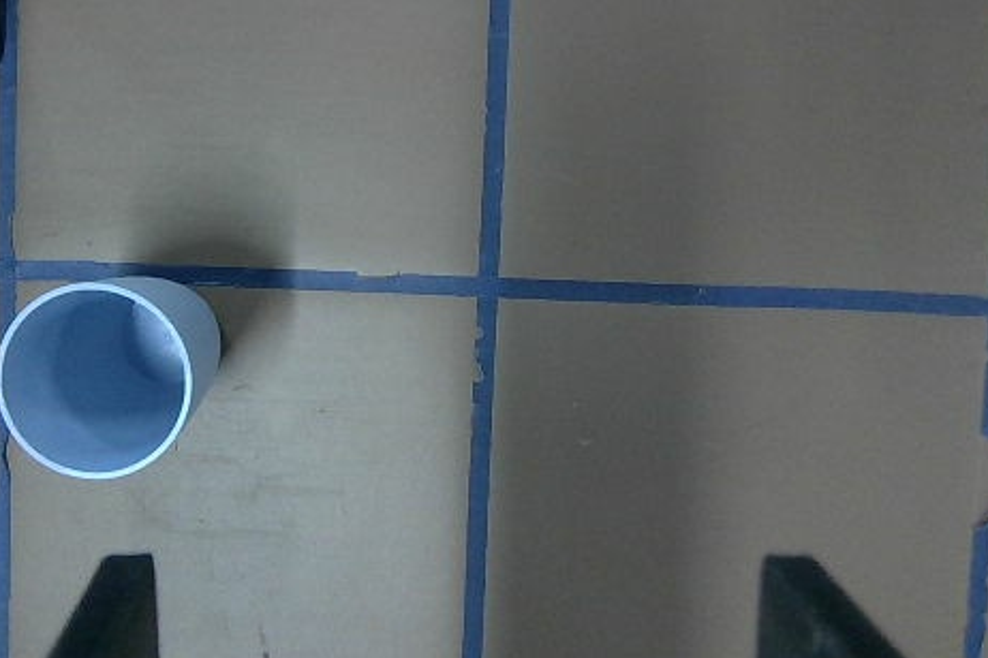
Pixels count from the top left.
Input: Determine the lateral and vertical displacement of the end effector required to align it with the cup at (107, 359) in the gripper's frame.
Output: Left by 14.1 centimetres, then down by 4.2 centimetres
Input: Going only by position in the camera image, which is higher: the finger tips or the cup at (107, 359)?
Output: The cup at (107, 359)
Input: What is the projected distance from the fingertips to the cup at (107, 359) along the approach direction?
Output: 31.3 centimetres
